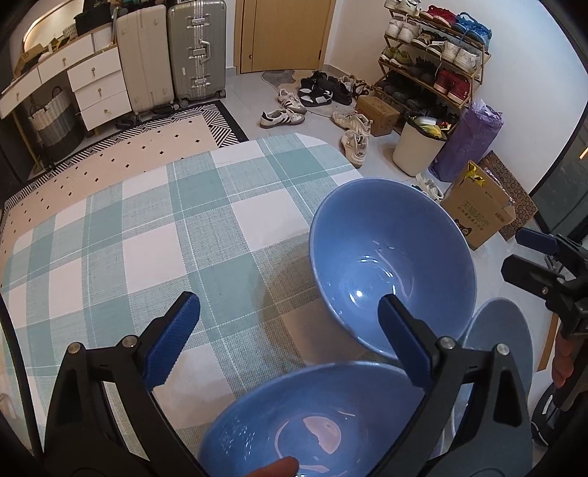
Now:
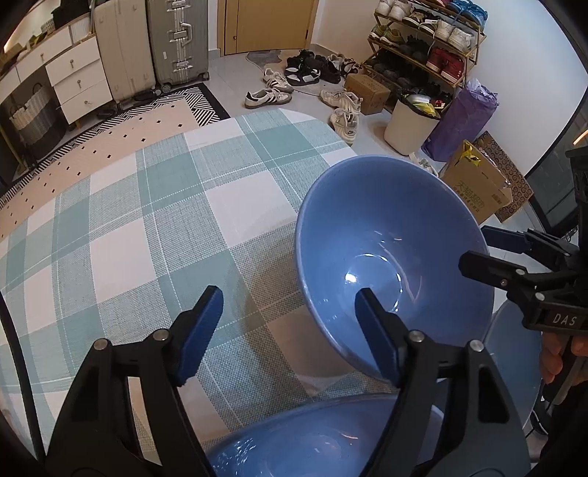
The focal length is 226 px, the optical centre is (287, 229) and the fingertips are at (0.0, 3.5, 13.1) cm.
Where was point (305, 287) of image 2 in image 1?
[320, 286]
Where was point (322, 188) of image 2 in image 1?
[330, 205]
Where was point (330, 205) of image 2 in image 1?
[337, 218]
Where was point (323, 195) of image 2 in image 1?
[331, 210]
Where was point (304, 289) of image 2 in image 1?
[318, 287]
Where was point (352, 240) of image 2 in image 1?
[356, 248]
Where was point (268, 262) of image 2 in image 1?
[284, 264]
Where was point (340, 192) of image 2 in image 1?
[345, 208]
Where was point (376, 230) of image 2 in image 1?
[375, 240]
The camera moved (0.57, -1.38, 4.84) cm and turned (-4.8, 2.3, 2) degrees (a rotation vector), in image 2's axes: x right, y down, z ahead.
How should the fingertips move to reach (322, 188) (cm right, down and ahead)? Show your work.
Match in image 1: (330, 205)
Lens distortion: small
Corrected for the turn = (330, 205) rotated by (4.8, -2.3, -2) degrees = (320, 185)
Parallax in y = 185 - 188 = -3 px, too small to triangulate
Estimated depth ≈ 17.1 cm
Right of the camera = (x - centre x) × depth / focal length = (322 - 287) × 17.1 / 226 = 2.6 cm
Down from the camera = (y - centre y) × depth / focal length = (188 - 229) × 17.1 / 226 = -3.1 cm
From the fingertips = (right, down, depth) - fingertips = (2.6, -3.1, 17.1) - (0.0, 3.5, 13.1) = (2.6, -6.6, 4.0) cm
Between the fingers? no
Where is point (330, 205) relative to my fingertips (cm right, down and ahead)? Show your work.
Match in image 1: (337, 218)
Lens distortion: small
Corrected for the turn = (337, 218) rotated by (4.8, -2.3, -2) degrees = (327, 197)
Parallax in y = 197 - 205 = -8 px, too small to triangulate
Estimated depth ≈ 19.0 cm
Right of the camera = (x - centre x) × depth / focal length = (330 - 287) × 19.0 / 226 = 3.6 cm
Down from the camera = (y - centre y) × depth / focal length = (205 - 229) × 19.0 / 226 = -2.0 cm
From the fingertips = (right, down, depth) - fingertips = (3.6, -2.0, 19.0) - (0.0, 3.5, 13.1) = (3.6, -5.5, 5.9) cm
Between the fingers? no
